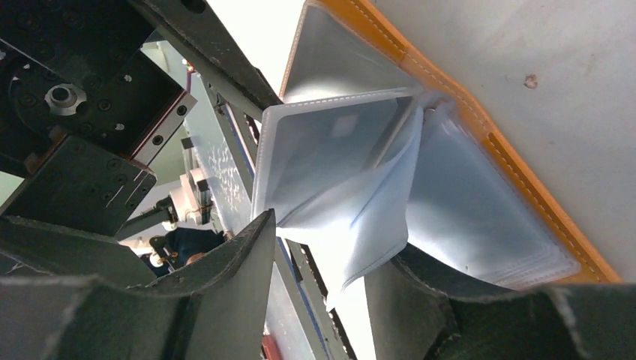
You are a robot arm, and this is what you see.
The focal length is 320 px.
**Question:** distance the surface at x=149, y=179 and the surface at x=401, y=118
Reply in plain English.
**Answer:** Roughly 130 millimetres.

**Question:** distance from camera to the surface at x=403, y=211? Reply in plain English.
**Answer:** Approximately 106 millimetres.

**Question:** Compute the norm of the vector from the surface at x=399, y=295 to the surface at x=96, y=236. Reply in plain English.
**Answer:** It comes to 147 millimetres.

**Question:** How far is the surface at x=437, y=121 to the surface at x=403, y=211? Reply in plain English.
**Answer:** Roughly 38 millimetres.

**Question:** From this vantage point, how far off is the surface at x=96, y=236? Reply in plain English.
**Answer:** It's 153 millimetres away.

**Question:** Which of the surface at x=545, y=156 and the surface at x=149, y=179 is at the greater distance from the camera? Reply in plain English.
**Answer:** The farther one is the surface at x=149, y=179.

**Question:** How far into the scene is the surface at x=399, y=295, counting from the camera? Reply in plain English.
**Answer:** 77 millimetres, roughly.

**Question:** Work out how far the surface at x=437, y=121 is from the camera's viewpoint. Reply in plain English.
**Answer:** 118 millimetres.

